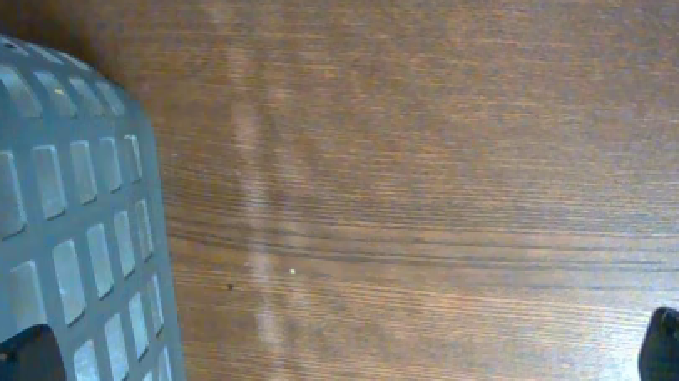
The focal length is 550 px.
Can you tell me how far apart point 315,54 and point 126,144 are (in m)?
0.10

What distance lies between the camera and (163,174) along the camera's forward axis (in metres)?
0.30

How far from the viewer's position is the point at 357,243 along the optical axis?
11.69 inches

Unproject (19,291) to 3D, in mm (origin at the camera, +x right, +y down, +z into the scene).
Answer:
(-96, 30, 164)

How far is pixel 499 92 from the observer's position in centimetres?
27.2

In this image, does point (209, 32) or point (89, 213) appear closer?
point (89, 213)

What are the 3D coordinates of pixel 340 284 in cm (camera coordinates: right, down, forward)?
(0.0, 5.2, 30.3)

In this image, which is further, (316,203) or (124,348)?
(316,203)

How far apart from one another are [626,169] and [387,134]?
0.398 ft

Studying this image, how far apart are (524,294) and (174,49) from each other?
0.23m

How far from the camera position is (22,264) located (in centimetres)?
16.6

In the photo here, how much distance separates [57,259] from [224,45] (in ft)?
0.48

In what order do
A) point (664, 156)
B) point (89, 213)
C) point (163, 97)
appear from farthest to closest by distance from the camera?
point (163, 97), point (664, 156), point (89, 213)

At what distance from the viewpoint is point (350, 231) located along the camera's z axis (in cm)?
29.6

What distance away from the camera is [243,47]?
11.24 inches

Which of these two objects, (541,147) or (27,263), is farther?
(541,147)

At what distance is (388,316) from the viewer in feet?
0.99

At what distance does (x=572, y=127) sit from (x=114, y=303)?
0.751ft

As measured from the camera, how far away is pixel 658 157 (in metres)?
0.27

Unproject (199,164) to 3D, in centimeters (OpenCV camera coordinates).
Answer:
(-7.7, -1.5, 30.1)

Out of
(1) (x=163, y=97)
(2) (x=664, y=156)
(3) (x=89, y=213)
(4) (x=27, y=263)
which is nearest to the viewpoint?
(4) (x=27, y=263)

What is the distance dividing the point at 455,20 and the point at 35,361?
0.24m

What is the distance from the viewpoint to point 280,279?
30.7 centimetres
